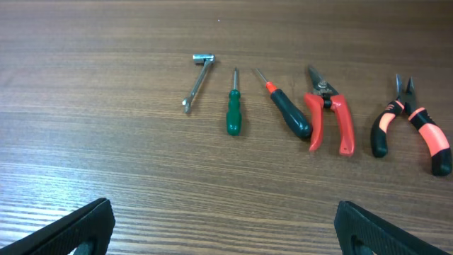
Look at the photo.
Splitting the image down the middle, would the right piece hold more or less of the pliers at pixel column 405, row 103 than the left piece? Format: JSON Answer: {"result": "more"}
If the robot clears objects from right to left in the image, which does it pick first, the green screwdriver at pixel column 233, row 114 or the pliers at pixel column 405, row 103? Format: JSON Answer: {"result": "the pliers"}
